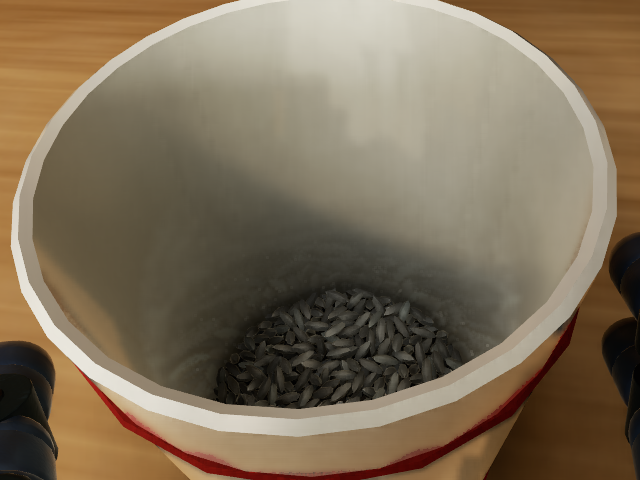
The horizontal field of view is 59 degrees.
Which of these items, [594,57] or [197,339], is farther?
[594,57]

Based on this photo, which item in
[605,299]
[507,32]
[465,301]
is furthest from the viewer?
[605,299]

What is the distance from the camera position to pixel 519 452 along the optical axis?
174 mm

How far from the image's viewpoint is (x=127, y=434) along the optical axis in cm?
18.8

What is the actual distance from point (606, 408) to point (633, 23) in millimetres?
219

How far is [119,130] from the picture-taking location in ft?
0.360

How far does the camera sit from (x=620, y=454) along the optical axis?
171 mm

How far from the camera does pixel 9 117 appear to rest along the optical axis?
0.294 metres

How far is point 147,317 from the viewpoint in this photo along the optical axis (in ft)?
0.431

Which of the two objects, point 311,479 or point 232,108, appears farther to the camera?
point 232,108

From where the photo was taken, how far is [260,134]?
138mm

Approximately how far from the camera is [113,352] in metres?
0.100

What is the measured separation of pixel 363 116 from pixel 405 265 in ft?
0.191

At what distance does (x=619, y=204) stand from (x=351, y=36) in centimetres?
16.0

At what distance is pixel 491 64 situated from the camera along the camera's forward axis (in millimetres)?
105

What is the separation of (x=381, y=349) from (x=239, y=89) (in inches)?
3.81

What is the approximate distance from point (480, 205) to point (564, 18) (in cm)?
22.8

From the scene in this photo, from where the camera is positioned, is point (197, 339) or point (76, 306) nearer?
point (76, 306)

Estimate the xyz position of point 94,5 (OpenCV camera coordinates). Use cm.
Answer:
(-14.1, -14.7, 35.5)

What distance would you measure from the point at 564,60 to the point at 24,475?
0.290 meters

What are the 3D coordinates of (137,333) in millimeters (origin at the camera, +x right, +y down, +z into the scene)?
(-40, 20, 123)

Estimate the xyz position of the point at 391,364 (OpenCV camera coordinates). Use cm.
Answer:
(2.3, 4.0, 18.1)

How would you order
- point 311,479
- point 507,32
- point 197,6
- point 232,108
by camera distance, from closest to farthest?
point 311,479 → point 507,32 → point 232,108 → point 197,6
